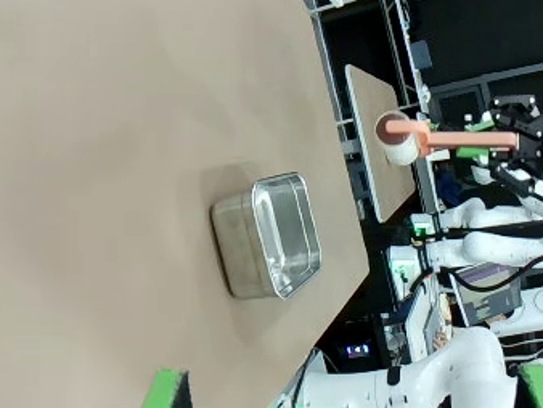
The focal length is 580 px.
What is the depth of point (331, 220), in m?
1.024
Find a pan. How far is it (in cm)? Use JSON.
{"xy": [269, 235], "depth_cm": 60.8}
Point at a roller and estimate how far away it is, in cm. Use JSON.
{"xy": [400, 137], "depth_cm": 66.3}
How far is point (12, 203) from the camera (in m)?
0.324
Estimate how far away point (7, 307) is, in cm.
30.4
